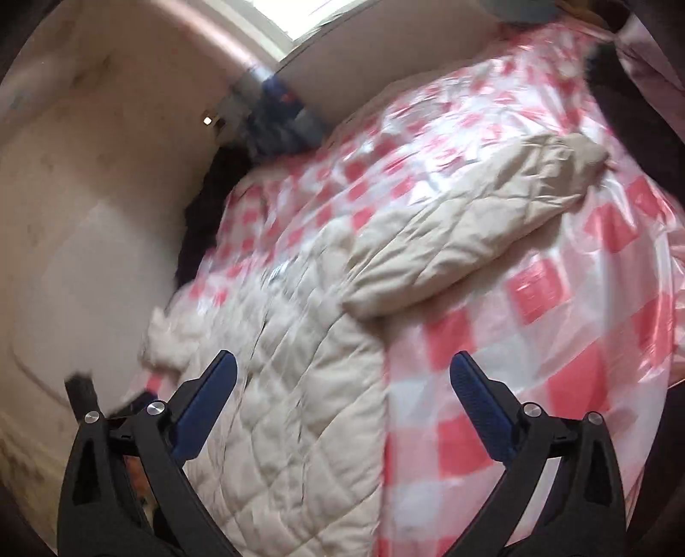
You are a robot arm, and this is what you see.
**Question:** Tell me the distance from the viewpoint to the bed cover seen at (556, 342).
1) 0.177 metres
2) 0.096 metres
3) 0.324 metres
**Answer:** 1) 0.177 metres

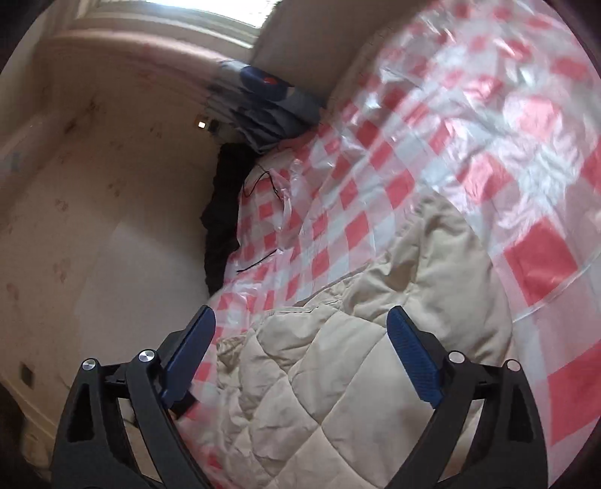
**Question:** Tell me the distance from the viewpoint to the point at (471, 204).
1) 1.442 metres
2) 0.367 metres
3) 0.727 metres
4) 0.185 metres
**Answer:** 4) 0.185 metres

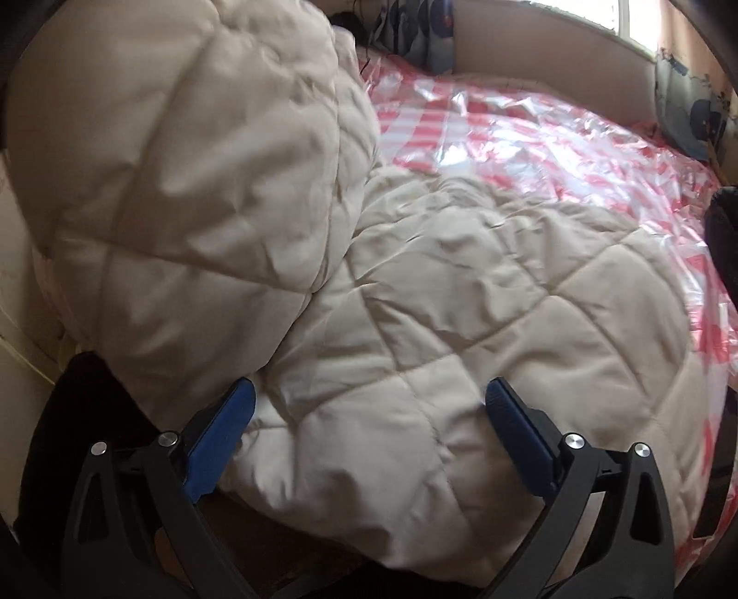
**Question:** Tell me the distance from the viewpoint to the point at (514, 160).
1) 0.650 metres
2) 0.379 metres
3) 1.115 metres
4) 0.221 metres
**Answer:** 2) 0.379 metres

